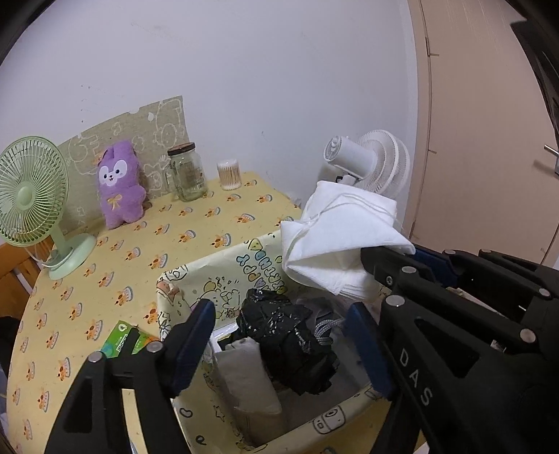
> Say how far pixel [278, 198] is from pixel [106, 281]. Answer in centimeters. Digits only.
39.2
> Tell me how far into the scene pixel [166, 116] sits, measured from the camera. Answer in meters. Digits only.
0.511
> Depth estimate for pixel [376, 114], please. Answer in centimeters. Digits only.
81.1
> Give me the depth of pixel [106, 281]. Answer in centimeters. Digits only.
30.1
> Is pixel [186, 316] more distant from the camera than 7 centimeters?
Yes
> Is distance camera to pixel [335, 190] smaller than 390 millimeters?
Yes
